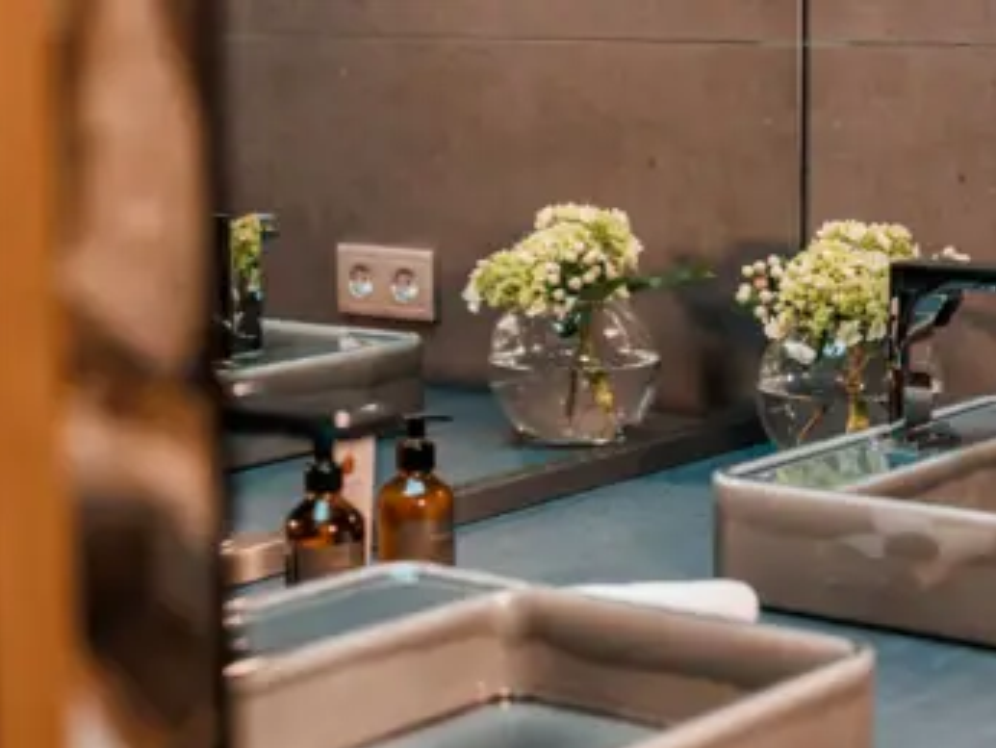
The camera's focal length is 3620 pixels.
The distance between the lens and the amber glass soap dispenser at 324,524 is 2.90 metres.
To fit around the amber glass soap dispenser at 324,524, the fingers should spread 0.06 metres.
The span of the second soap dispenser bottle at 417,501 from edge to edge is 0.06 metres.
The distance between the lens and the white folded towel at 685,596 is 2.82 metres.
